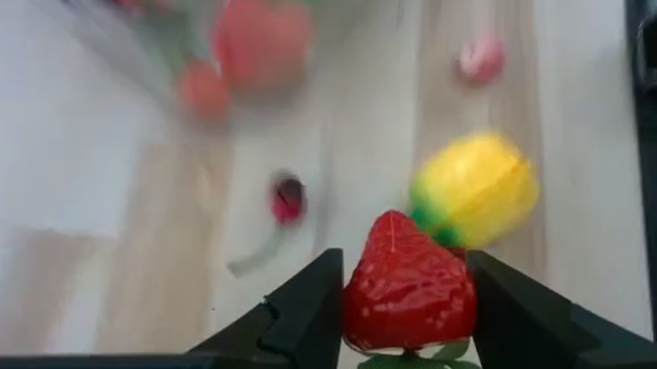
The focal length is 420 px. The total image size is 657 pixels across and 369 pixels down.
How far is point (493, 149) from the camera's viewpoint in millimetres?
183

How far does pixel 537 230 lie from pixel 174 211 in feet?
0.611

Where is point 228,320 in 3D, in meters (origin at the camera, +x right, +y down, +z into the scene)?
(-0.045, 0.061, 0.193)

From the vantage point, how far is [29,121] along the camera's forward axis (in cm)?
20.7

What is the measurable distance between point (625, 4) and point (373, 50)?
18.1 centimetres

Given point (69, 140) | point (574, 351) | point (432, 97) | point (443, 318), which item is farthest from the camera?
point (432, 97)

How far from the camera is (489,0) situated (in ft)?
0.835

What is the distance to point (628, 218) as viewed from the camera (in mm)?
227

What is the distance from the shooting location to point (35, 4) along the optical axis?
22.3 cm

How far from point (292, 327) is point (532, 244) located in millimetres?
190

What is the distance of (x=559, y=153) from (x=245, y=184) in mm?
176

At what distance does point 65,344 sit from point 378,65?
0.199 m

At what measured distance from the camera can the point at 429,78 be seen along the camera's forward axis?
23.6cm

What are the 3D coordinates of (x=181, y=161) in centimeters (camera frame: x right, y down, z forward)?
(-7.0, -1.1, 21.0)

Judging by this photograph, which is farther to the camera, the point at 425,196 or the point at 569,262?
the point at 569,262

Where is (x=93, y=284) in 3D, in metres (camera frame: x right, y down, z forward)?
(-0.102, 0.044, 0.192)

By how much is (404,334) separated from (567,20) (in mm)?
259

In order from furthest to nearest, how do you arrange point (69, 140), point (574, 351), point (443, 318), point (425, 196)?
point (69, 140) → point (425, 196) → point (443, 318) → point (574, 351)

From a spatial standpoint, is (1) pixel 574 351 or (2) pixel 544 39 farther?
(2) pixel 544 39

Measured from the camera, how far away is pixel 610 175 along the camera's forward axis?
0.764 ft

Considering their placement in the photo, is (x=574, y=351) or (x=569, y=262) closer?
(x=574, y=351)

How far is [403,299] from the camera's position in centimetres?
8.6

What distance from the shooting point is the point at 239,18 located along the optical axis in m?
0.186
